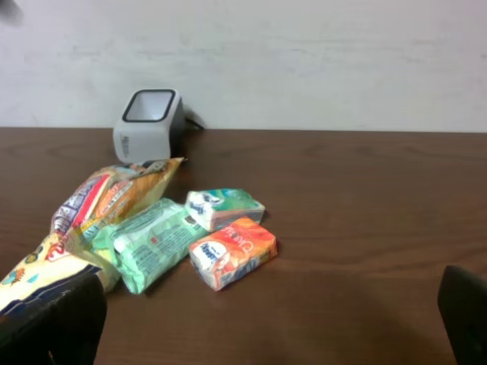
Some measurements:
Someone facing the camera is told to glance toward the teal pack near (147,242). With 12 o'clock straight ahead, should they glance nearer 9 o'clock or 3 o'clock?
3 o'clock
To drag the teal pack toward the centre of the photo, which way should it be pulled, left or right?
Right
